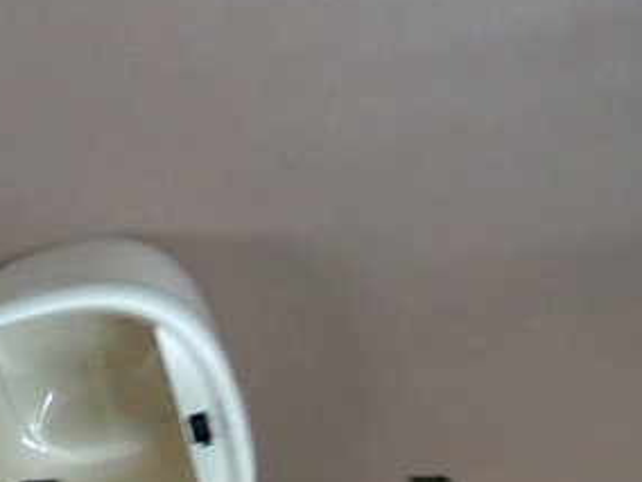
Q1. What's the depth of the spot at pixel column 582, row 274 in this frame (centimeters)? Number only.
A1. 49.1

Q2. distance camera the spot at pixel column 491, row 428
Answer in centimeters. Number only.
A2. 50.1

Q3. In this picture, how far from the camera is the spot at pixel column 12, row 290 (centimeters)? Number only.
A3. 33.4

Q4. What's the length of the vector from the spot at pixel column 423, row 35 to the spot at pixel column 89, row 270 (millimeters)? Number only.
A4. 210

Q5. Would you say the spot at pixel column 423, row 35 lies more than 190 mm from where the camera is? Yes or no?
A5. Yes

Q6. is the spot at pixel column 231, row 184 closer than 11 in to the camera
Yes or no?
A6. No

